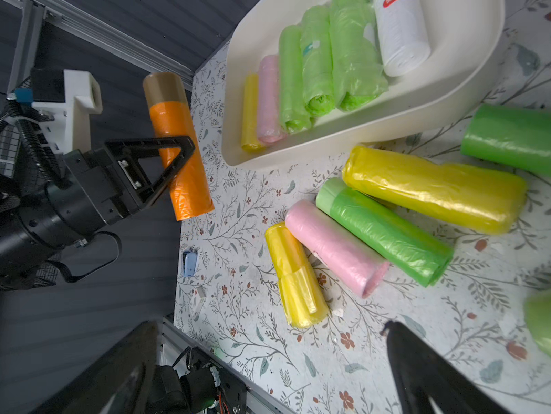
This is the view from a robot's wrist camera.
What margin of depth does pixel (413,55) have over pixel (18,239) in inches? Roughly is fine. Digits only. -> 2
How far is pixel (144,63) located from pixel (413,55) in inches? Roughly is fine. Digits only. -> 29
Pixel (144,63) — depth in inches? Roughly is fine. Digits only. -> 27
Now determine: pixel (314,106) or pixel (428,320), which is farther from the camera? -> pixel (314,106)
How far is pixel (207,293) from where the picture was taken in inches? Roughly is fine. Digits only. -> 21
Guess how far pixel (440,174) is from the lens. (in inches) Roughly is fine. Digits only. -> 8
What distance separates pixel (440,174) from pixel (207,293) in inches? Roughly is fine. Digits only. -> 20
